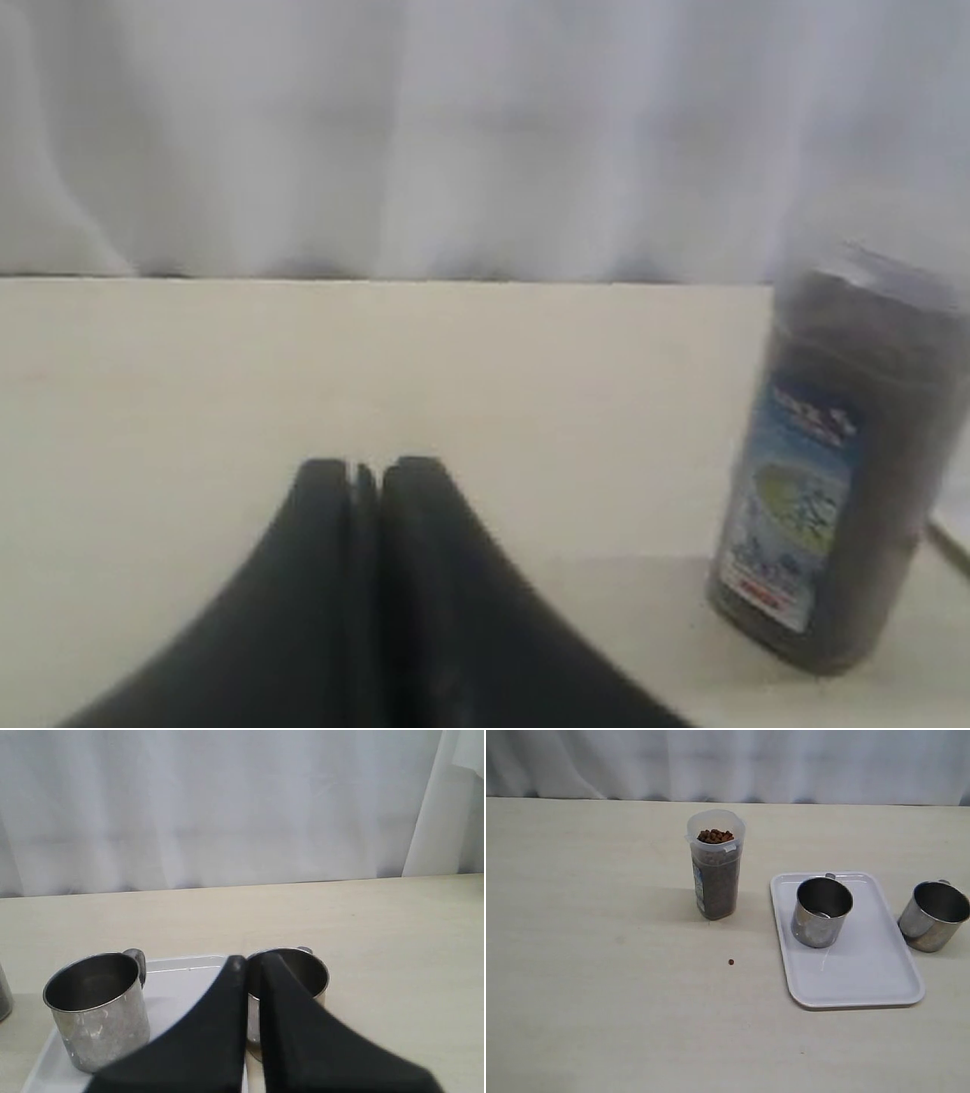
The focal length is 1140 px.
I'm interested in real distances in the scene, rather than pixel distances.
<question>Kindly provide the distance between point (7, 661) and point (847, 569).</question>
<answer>roughly 298 millimeters</answer>
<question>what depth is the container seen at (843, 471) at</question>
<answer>roughly 420 millimeters</answer>
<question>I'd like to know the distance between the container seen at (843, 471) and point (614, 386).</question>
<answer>roughly 231 millimeters</answer>
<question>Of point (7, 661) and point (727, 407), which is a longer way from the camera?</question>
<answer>point (727, 407)</answer>
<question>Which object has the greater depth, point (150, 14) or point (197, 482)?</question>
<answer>point (150, 14)</answer>
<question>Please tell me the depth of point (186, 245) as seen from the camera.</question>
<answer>roughly 671 millimeters</answer>
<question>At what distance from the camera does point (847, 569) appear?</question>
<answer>roughly 434 millimeters</answer>
